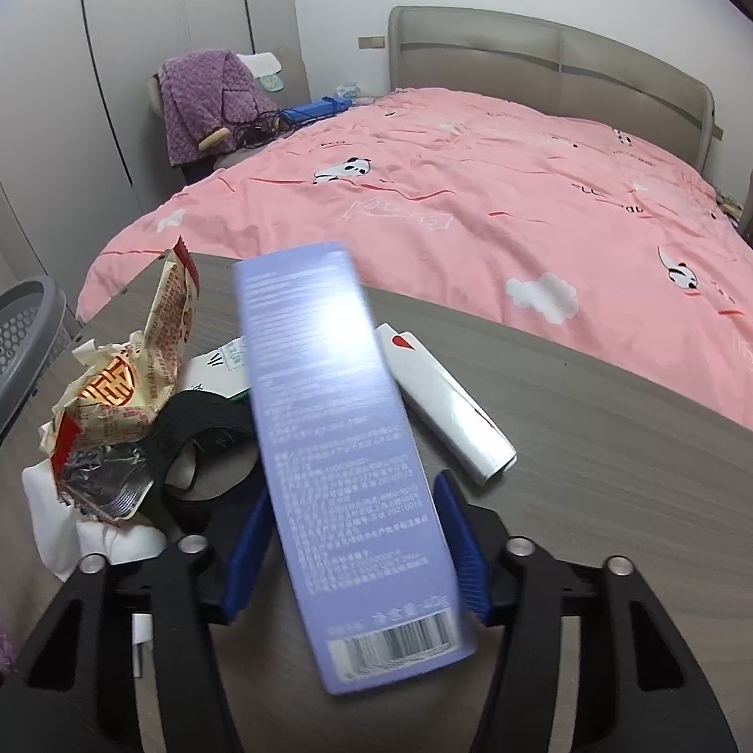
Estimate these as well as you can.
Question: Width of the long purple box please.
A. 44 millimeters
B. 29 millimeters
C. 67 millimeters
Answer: A. 44 millimeters

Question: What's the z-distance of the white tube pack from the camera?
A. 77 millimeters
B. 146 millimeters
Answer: B. 146 millimeters

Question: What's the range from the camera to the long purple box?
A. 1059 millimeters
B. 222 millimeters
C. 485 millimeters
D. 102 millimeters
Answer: D. 102 millimeters

